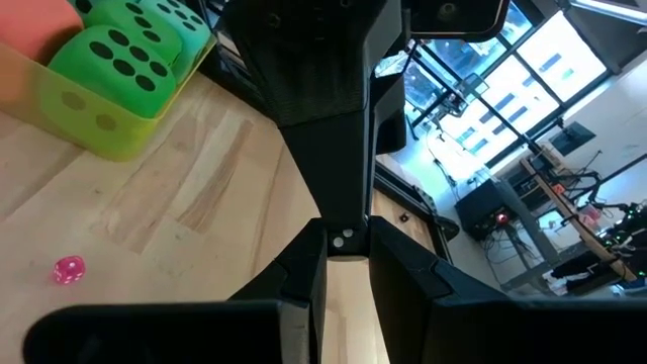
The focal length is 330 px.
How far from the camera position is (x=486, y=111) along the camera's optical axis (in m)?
4.56

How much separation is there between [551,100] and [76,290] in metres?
5.41

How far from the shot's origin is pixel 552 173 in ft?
11.62

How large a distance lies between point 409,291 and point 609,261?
3645 millimetres

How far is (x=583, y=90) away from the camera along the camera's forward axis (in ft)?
14.03

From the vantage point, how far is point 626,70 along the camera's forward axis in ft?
13.39

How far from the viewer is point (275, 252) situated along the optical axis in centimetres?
36.2

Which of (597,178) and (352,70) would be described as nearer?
(352,70)

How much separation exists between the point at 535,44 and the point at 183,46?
5.06m

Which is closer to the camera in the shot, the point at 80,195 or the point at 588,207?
the point at 80,195

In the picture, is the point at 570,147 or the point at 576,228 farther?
the point at 570,147

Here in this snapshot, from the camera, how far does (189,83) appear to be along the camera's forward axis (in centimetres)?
47.0

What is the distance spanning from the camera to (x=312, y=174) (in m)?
0.10

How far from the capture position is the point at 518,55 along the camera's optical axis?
14.001ft

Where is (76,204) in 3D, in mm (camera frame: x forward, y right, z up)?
(259, -195, -19)

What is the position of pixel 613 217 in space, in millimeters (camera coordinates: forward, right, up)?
(3017, 2710, -348)

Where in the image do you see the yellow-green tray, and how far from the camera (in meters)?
[107,128], 0.278 meters

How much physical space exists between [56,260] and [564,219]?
367.2 cm
